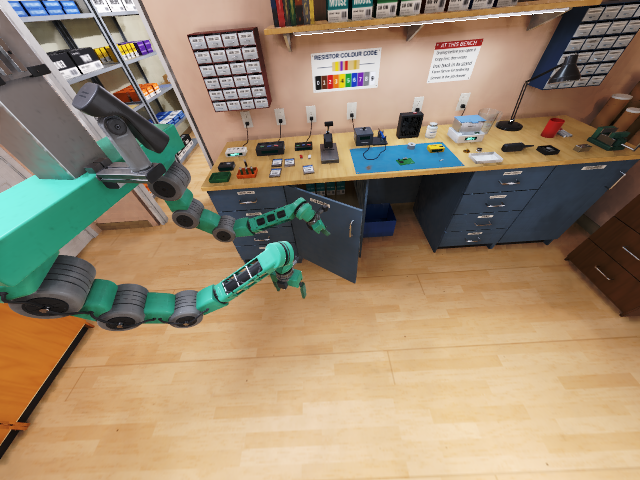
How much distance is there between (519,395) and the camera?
50.19 inches

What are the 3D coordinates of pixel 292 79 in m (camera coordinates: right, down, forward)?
(-0.191, -1.116, 1.559)

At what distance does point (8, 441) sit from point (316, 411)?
1.745 m

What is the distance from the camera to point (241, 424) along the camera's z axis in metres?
1.267

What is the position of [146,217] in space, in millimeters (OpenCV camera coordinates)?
(-1867, -242, 2413)

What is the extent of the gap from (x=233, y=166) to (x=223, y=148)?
1.244ft

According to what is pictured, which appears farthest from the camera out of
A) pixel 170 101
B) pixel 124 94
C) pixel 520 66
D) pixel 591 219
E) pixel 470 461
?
pixel 170 101

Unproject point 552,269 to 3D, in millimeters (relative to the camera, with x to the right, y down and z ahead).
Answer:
(1879, 238, 1812)

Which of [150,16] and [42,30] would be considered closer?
[150,16]

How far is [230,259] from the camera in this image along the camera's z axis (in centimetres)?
210.4

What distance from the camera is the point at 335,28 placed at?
3.798 feet

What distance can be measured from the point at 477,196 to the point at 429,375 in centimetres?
121.1

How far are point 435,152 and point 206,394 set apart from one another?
6.961 ft

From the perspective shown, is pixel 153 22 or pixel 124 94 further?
pixel 124 94

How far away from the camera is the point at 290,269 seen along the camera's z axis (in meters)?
0.796

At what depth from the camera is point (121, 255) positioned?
2.231 m

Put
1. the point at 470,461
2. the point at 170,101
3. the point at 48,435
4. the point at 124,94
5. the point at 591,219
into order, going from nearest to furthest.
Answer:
the point at 470,461
the point at 48,435
the point at 591,219
the point at 124,94
the point at 170,101

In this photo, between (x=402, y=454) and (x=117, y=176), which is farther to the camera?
(x=402, y=454)

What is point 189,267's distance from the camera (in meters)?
2.070

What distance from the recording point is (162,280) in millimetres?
1989

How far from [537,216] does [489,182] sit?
62.2 cm

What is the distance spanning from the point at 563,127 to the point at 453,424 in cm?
213.5

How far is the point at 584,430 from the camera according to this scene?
1.160m
